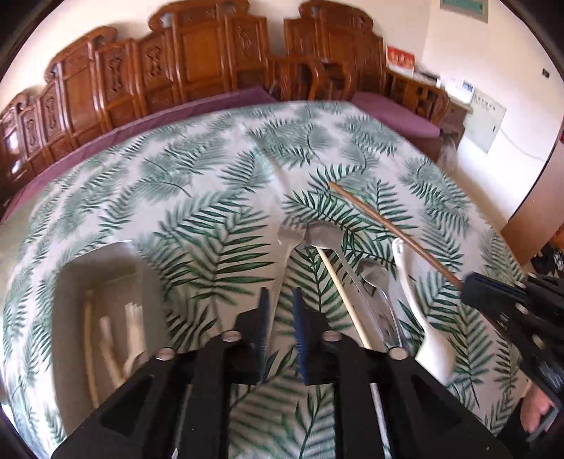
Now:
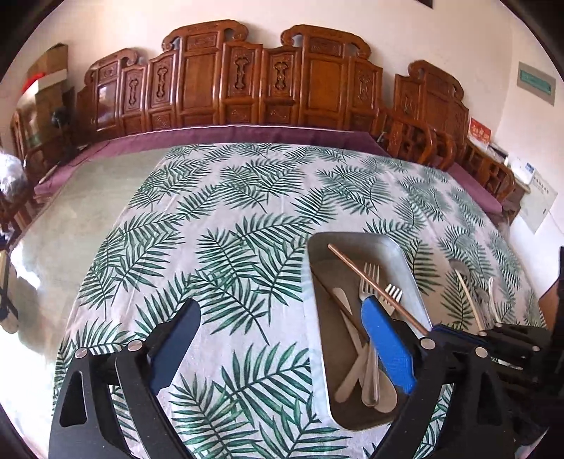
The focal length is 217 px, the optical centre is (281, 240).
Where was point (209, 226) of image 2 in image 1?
[44, 269]
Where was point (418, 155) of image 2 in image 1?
[308, 92]
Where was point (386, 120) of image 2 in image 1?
[275, 68]
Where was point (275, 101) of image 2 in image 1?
[153, 89]
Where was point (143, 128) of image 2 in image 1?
[48, 162]
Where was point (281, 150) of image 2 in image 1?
[122, 148]
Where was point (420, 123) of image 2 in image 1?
[303, 57]
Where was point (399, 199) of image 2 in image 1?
[238, 155]
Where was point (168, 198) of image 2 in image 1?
[31, 248]
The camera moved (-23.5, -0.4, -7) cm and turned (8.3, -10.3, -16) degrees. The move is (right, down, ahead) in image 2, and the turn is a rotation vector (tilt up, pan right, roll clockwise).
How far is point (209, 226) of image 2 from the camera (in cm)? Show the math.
Same point in image 1: (44, 269)
Lens distortion: too large to triangulate
Estimated depth ≈ 31.6 cm
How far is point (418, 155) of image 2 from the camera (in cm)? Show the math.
Same point in image 1: (308, 92)
Lens distortion: too large to triangulate
Estimated depth ≈ 71.5 cm
